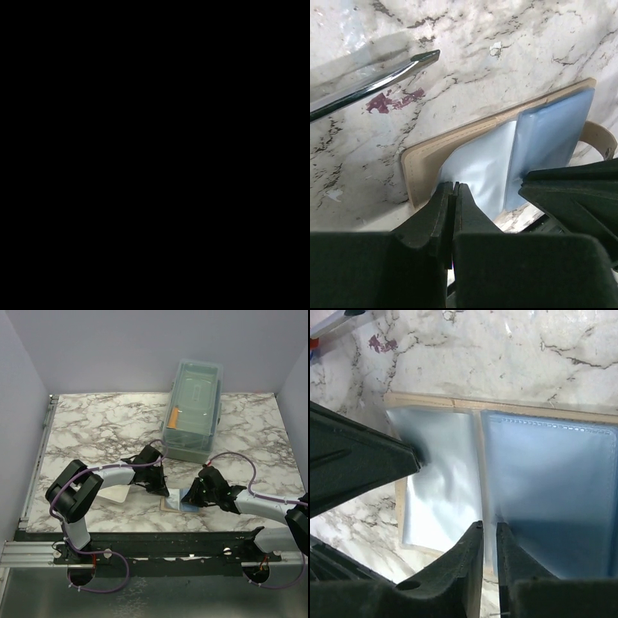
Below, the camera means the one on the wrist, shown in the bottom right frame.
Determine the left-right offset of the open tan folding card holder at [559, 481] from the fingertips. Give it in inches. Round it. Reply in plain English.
It comes to 1 inch right.

